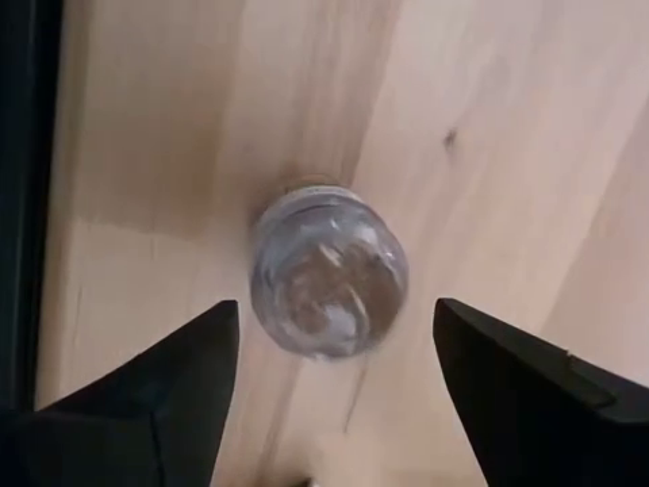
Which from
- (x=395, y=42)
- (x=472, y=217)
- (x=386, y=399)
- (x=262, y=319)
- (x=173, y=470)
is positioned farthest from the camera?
(x=386, y=399)

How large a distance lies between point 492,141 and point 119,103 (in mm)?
120

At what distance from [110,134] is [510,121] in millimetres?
129

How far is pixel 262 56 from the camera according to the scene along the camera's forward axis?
5.13 inches

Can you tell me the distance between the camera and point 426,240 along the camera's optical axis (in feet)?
0.514

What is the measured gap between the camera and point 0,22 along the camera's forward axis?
0.114 m

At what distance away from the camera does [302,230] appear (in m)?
0.095

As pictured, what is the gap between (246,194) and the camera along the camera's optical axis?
0.469ft

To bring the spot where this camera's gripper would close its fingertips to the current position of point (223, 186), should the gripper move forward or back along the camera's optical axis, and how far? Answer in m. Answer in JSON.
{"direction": "forward", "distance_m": 0.031}

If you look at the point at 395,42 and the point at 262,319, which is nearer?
the point at 262,319

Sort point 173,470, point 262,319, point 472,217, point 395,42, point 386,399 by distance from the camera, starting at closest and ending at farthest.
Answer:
point 173,470, point 262,319, point 395,42, point 472,217, point 386,399

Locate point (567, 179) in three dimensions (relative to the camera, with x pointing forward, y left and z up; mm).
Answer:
(157, -85, 23)

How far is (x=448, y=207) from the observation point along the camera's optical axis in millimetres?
154

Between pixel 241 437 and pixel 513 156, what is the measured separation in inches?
5.79

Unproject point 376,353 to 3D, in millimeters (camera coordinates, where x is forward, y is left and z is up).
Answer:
(169, -20, -42)

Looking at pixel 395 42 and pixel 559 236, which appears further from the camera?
pixel 559 236

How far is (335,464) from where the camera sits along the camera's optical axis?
18.4 cm

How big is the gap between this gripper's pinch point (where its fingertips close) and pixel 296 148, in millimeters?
60

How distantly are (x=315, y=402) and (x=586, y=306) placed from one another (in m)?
0.113

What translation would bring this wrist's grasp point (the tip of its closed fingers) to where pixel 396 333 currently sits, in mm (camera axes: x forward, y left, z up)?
(58, -23, -16)

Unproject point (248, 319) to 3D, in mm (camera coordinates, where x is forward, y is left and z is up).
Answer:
(158, 28, -28)

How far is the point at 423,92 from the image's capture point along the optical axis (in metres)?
0.141

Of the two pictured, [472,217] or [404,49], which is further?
[472,217]

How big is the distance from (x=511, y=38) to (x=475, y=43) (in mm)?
12

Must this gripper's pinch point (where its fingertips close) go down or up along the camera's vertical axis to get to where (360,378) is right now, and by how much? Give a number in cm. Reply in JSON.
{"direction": "down", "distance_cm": 3.4}

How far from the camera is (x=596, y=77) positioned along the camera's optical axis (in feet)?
0.482

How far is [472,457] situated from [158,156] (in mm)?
178
